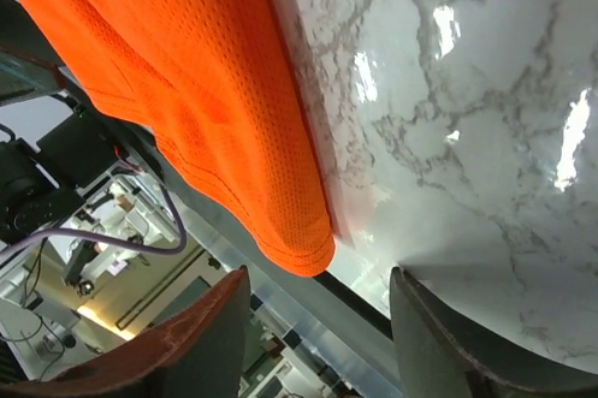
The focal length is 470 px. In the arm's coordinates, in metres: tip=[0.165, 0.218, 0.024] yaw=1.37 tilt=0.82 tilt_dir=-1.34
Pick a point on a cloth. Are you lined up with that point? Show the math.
Cloth: at (157, 13)
Spot straight below the gripper: (360, 237)
Gap right in the picture: about -0.039 m
Gap up in the picture: about 0.082 m
Picture right, in the arm's axes = (cos(yaw), sin(yaw)) = (cos(1.37), sin(1.37)) = (0.199, 0.980)
Picture up, in the arm's axes = (-sin(yaw), cos(yaw)) = (-0.980, 0.199)
Move = gap right * picture right + gap up * picture up = -0.039 * (0.199, 0.980) + 0.082 * (-0.980, 0.199) = (-0.088, -0.022) m
Target = tip + move = (0.165, 0.218) + (-0.088, -0.022) = (0.077, 0.196) m
Length of the move = sqrt((-0.088)^2 + (-0.022)^2) = 0.091 m
Lined up (within 0.02 m)? 0.091 >= 0.02, so no
